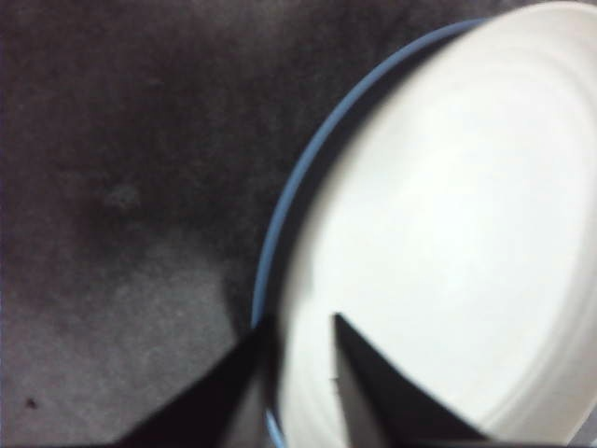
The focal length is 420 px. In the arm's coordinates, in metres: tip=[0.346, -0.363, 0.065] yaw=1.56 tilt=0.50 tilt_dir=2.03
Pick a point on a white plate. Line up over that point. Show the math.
White plate: at (448, 244)
Spot straight below the gripper: (290, 312)
Offset right in the image ≈ 0.068 m
Offset up in the image ≈ 0.016 m
Image right, in the arm's axes = (cos(yaw), sin(yaw)) = (cos(1.56), sin(1.56)) = (0.011, 1.000)
Image up, in the arm's axes = (-sin(yaw), cos(yaw)) = (-1.000, 0.011)
Move = offset right · image right + offset up · image up = 0.068 · (0.011, 1.000) + 0.016 · (-1.000, 0.011) = (-0.015, 0.068) m
New position = tip + move = (0.346, -0.363) + (-0.015, 0.068) = (0.331, -0.295) m
Length of the move = √((-0.015)² + 0.068²) = 0.070 m
Already lined up (within 0.02 m)? 0.070 ≥ 0.02, so no
